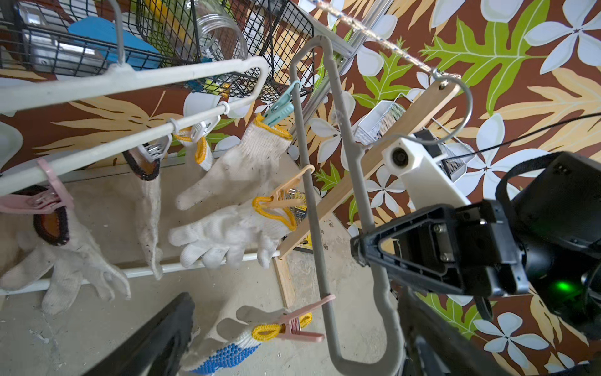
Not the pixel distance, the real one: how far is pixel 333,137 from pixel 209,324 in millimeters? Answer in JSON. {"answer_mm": 644}
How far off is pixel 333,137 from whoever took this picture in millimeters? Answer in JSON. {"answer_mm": 787}
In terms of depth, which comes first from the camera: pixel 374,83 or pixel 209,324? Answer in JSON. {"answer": "pixel 209,324"}
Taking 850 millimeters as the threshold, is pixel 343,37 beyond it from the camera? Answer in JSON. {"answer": false}
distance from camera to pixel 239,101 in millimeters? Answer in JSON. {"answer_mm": 297}
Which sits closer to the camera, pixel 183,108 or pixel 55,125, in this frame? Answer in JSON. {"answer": "pixel 55,125"}
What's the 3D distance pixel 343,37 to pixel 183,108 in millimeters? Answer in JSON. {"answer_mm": 489}
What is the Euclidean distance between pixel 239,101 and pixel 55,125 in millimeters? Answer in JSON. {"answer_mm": 302}
